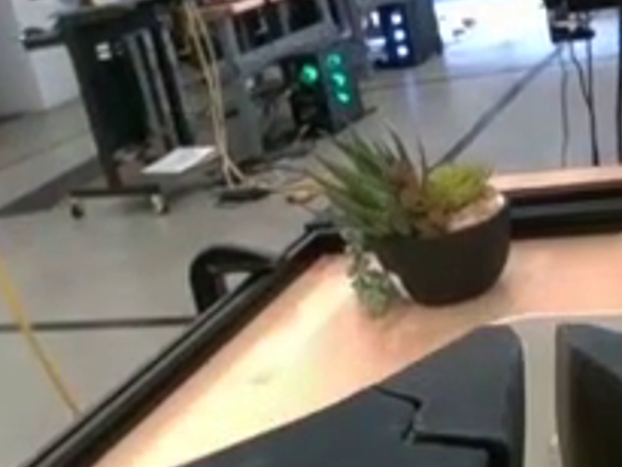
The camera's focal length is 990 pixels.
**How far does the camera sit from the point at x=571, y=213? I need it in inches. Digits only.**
28.9

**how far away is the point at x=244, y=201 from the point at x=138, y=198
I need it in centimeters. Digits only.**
74.5

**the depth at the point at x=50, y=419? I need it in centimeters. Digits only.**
285.5

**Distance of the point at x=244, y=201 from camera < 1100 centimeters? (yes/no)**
yes

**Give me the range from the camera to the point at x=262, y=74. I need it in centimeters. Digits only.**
500.4

